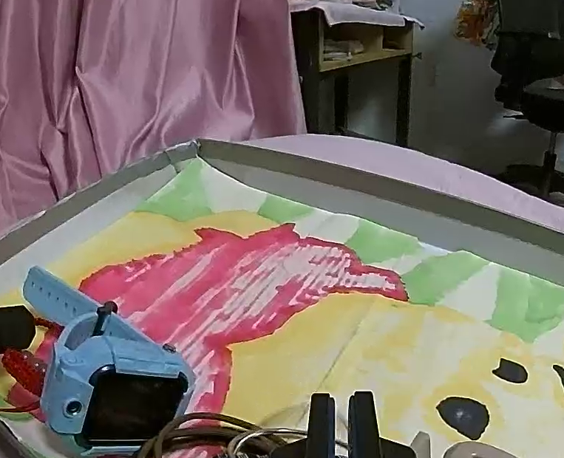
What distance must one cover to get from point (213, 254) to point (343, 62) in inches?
37.36

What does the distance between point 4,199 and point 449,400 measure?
500 millimetres

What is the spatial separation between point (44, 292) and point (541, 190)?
1.755 m

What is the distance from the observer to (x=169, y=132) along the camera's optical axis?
0.756 m

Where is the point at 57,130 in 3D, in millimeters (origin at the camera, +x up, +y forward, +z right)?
(185, 730, -402)

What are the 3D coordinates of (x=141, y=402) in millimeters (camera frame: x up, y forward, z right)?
(-56, 138, -48)

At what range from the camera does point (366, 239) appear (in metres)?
0.285

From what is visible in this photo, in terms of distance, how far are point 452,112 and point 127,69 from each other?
5.019 feet

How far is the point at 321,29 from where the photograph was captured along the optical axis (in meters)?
0.887

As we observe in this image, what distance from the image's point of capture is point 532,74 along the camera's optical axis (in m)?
1.388

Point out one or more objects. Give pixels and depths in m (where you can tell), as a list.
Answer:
- office chair (548, 97): 1.289 m
- red beaded bracelet (23, 369)
- shallow grey tray (401, 191): 0.298 m
- thin silver ring (256, 443)
- blue watch (115, 384): 0.130 m

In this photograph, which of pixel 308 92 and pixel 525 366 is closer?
pixel 525 366

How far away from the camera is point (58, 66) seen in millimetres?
716

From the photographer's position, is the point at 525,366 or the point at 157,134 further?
the point at 157,134

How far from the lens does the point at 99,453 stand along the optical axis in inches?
5.20

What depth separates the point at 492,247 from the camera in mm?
267

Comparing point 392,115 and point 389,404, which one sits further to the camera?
point 392,115

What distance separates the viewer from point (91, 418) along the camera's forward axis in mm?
127
